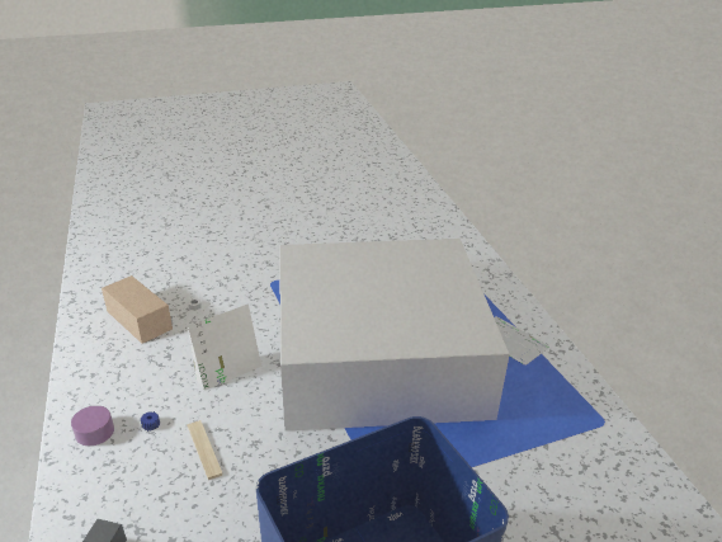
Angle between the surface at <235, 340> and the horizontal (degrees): 75
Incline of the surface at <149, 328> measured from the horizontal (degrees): 90
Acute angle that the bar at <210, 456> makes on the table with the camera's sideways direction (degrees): 63
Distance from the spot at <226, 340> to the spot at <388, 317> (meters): 0.195
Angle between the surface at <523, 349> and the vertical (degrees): 90
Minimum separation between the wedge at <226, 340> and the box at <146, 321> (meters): 0.105
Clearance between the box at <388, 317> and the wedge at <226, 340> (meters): 0.027
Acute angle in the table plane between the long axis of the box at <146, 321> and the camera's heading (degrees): 45
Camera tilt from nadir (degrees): 57
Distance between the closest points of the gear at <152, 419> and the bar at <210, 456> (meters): 0.031
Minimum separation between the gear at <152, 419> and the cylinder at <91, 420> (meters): 0.029
